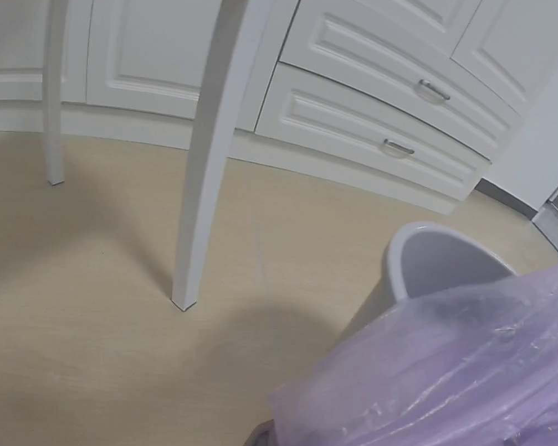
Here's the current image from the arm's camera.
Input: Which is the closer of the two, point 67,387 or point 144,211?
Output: point 67,387
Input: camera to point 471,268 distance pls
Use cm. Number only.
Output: 26
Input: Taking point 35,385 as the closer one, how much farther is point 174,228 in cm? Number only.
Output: 27
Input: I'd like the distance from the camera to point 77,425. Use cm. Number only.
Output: 20
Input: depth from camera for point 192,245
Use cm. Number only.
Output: 29
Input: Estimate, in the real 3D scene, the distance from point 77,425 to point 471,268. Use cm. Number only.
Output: 43
